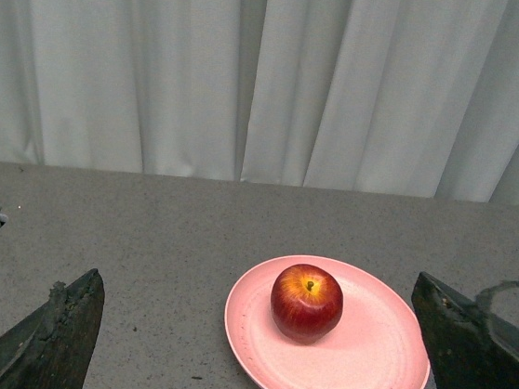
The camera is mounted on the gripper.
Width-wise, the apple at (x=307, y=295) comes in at 7.7 centimetres.
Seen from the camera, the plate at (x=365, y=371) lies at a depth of 39.5 centimetres.
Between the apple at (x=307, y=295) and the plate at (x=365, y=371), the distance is 10.4 centimetres.
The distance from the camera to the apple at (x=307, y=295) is 39.4 centimetres.
